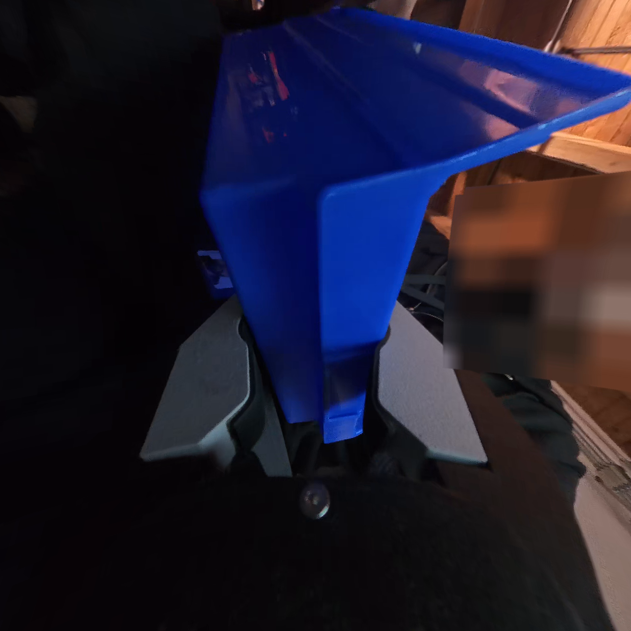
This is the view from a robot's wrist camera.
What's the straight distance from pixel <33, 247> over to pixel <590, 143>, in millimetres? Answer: It's about 3358 millimetres.
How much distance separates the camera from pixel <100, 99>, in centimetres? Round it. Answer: 17 centimetres or so.
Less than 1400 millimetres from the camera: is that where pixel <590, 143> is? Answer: Nope
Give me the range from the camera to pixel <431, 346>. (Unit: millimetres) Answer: The camera is 93 millimetres from pixel <431, 346>.
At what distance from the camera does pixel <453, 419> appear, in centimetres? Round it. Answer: Estimated at 7 centimetres.
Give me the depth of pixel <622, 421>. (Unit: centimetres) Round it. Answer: Roughly 241 centimetres from the viewpoint.
